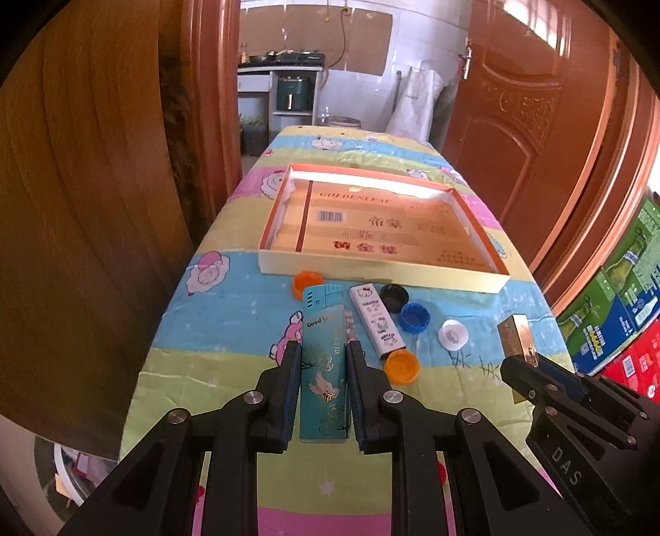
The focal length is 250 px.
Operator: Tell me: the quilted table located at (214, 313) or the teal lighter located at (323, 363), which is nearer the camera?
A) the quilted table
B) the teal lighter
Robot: B)
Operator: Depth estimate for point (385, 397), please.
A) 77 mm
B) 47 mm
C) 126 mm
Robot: A)
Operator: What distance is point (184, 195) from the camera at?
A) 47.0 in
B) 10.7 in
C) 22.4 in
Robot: B)
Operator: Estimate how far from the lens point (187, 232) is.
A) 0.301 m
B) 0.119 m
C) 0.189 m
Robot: A)
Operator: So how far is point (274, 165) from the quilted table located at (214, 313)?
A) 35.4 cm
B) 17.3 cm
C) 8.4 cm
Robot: A)
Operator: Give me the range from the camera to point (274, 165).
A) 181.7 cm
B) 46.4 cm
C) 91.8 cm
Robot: B)
